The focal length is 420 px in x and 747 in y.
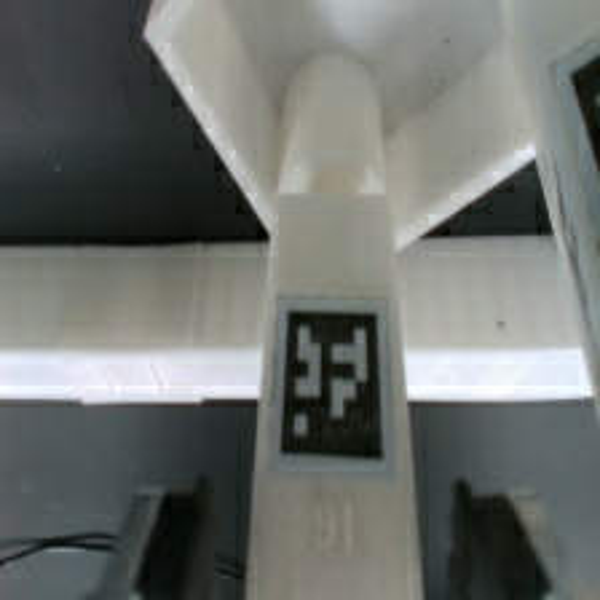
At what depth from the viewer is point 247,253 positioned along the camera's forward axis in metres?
0.172

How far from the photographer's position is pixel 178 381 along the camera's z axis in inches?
6.53

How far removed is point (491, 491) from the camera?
10.57 inches

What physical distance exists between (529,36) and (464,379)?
3.48 inches

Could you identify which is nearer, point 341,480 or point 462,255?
point 341,480

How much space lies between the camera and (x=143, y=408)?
0.236m

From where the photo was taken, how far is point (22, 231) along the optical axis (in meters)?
0.174

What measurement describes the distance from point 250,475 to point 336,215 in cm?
18.4

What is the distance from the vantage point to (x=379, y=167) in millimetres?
120

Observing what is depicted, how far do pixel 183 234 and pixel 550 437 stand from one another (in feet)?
0.671

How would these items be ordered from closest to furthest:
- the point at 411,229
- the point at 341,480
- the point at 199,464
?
the point at 341,480 < the point at 411,229 < the point at 199,464

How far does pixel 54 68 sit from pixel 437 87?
0.408 feet

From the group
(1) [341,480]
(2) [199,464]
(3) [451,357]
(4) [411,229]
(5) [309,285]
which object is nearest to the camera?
(1) [341,480]

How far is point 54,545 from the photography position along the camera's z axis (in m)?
0.340

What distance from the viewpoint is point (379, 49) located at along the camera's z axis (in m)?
0.130

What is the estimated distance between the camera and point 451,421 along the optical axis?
0.758 ft

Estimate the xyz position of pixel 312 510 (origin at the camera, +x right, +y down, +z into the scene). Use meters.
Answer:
(0.001, 0.020, 0.069)

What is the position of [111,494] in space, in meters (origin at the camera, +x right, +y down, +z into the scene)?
(-0.132, 0.077, 0.291)

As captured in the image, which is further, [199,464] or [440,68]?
[199,464]

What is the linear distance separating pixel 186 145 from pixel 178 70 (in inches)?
1.79

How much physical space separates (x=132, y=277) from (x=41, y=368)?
0.039 m

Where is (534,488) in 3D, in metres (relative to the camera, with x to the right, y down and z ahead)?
(0.144, 0.068, 0.266)

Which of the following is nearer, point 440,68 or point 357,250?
point 357,250
